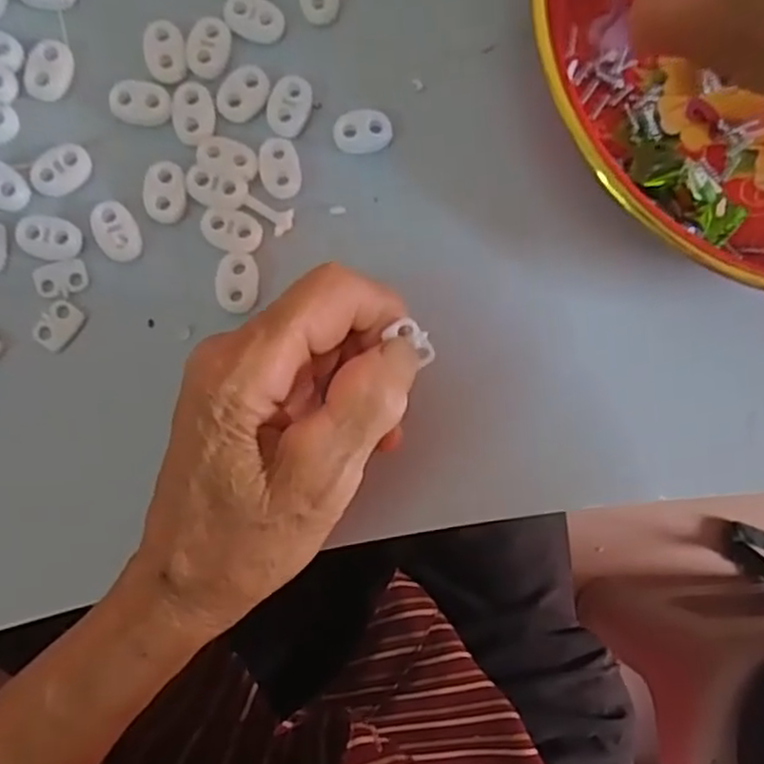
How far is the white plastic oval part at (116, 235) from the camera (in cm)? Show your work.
Opposite edges: (116, 201), (117, 262)
True size ~ 2.2 cm
Size in the image = sqrt((117 - 116)**2 + (262 - 201)**2) = 61 px
Focal length ~ 730 px
Depth = focal length * true size / size in the image = 730 * 2.2 / 61 = 26.3 cm
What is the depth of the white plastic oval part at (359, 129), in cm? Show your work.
Opposite edges: (332, 131), (393, 131)
True size ~ 2.3 cm
Size in the image = 393 - 332 = 61 px
Depth = focal length * true size / size in the image = 730 * 2.3 / 61 = 27.5 cm
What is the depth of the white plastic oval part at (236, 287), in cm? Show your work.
Opposite edges: (236, 253), (236, 315)
True size ~ 2.3 cm
Size in the image = 315 - 253 = 62 px
Depth = focal length * true size / size in the image = 730 * 2.3 / 62 = 27.1 cm
